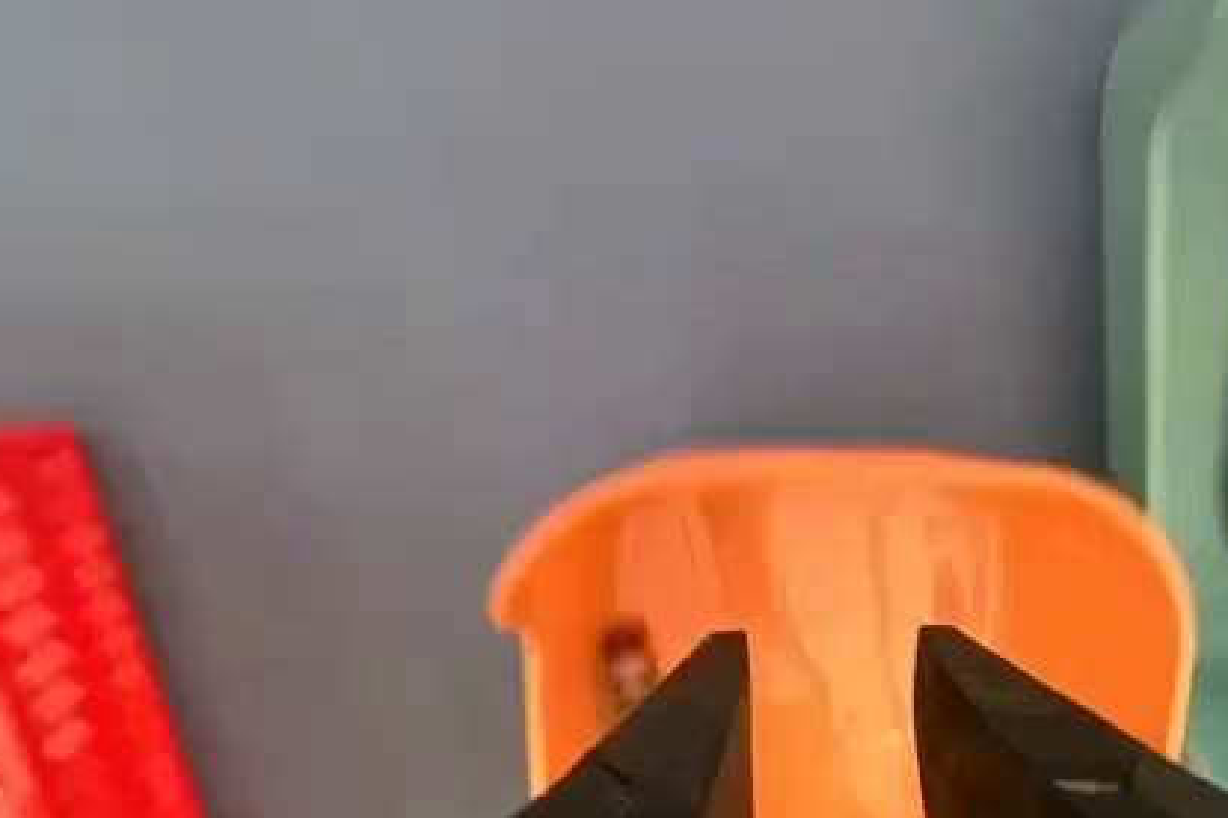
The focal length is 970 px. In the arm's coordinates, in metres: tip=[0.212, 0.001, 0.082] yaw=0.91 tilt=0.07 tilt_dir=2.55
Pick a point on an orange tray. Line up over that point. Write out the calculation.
Orange tray: at (814, 546)
Where the gripper would land: (792, 505)
Offset right in the picture ~ 0.005 m
Offset up in the picture ~ -0.009 m
Picture right, in the arm's axes = (cos(yaw), sin(yaw)) = (cos(0.91), sin(0.91)) = (0.614, 0.790)
Picture up, in the arm's axes = (-sin(yaw), cos(yaw)) = (-0.790, 0.614)
Move = offset right * picture right + offset up * picture up = 0.005 * (0.614, 0.790) + (-0.009) * (-0.790, 0.614) = (0.010, -0.002) m
Target = tip + move = (0.212, 0.001) + (0.010, -0.002) = (0.222, -0.001) m
Distance to move = sqrt(0.010**2 + (-0.002)**2) = 0.010 m
Already lined up (within 0.02 m)? 0.010 < 0.02, so yes
